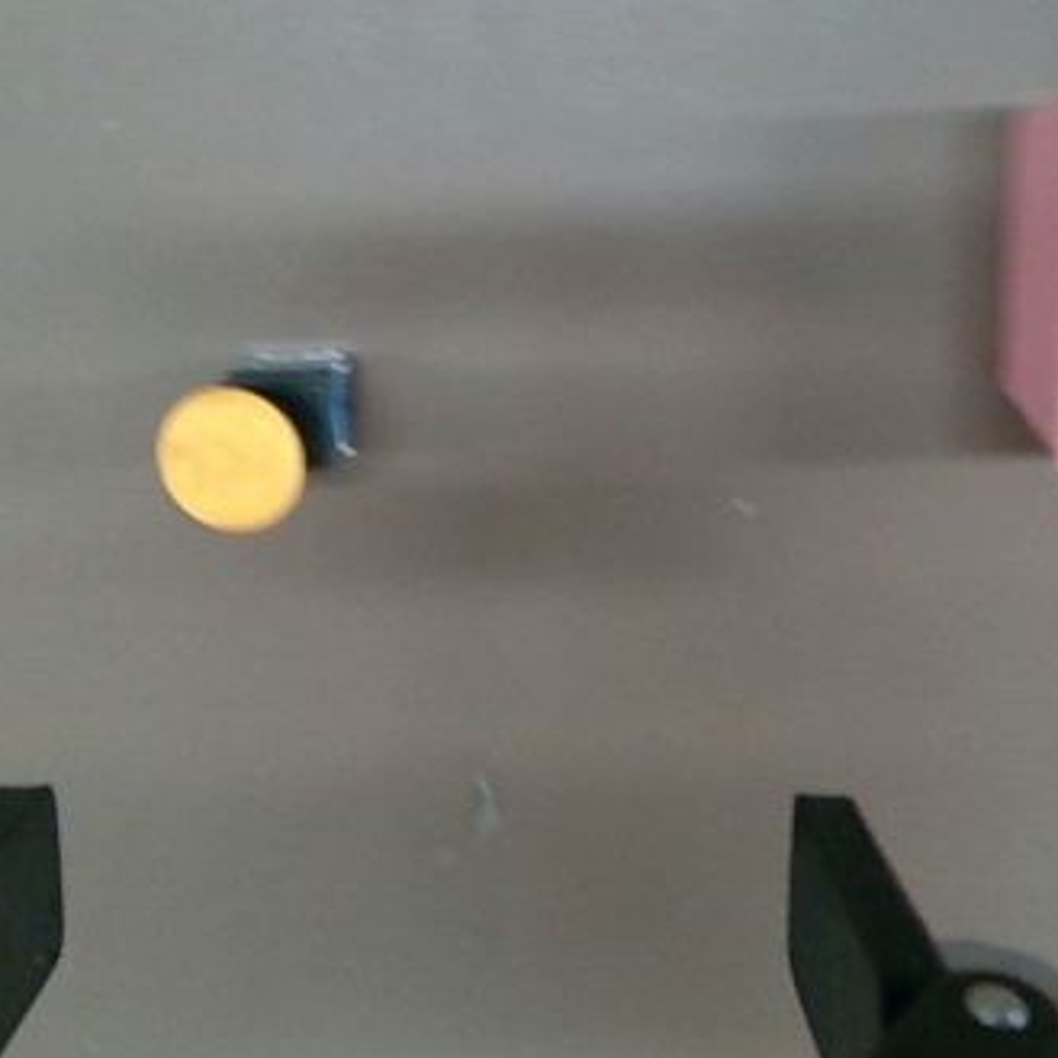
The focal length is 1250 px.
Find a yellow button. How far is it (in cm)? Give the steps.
Position in the image: (229, 451)
Edges: (176, 405), (286, 514)
Apparent size = sqrt((286 - 176)^2 + (514 - 405)^2) = 155 px
Real size: about 4.1 cm
Distance from the camera = focal length * real size / apparent size = 1250 * 4.1 / 155 = 33.1 cm
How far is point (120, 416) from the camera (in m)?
0.409
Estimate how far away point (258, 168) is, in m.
0.390
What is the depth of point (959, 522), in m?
0.412
